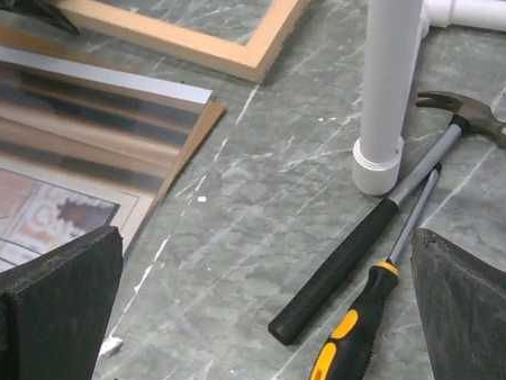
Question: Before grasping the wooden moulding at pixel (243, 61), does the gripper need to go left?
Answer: yes

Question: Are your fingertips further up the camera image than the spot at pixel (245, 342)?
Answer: yes

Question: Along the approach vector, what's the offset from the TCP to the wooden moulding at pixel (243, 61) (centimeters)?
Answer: 27.5 cm

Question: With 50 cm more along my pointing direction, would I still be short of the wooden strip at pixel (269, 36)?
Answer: no

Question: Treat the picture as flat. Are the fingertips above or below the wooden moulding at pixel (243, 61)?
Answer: below

